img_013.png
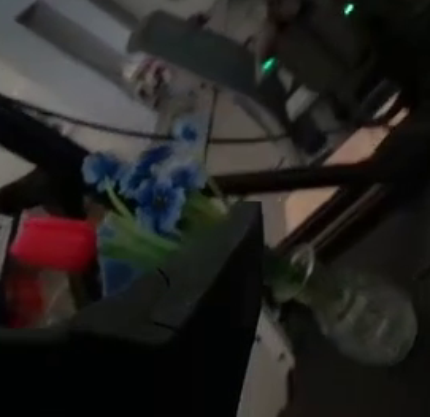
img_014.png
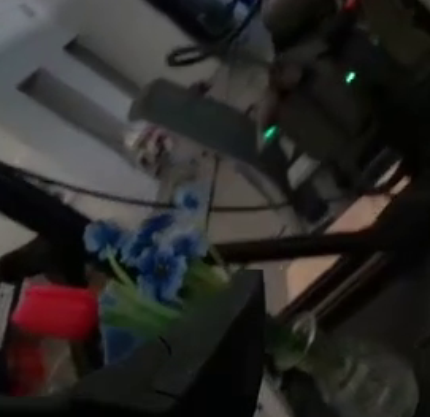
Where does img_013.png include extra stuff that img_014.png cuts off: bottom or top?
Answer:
bottom
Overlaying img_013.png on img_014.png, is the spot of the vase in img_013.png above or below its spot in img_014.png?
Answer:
above
